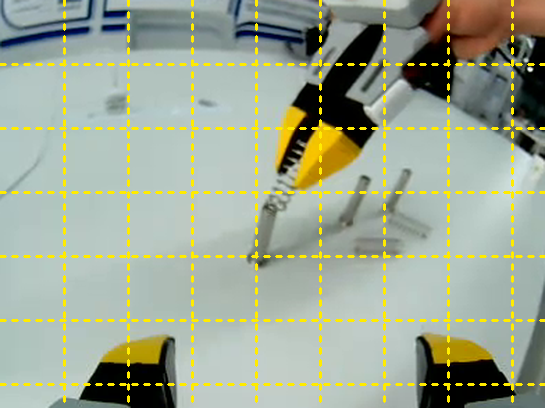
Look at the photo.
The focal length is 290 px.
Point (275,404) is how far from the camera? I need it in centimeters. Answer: 14.9
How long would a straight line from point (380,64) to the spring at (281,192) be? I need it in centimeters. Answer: 10.8
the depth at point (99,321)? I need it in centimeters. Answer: 16.4
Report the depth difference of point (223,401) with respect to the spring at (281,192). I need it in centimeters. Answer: -6.0
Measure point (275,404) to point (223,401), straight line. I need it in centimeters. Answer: 3.2
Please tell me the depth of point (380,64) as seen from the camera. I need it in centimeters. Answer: 15.7
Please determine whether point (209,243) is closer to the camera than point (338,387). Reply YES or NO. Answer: NO
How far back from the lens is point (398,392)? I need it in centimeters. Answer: 16.3
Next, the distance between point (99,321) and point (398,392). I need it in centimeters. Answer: 21.2
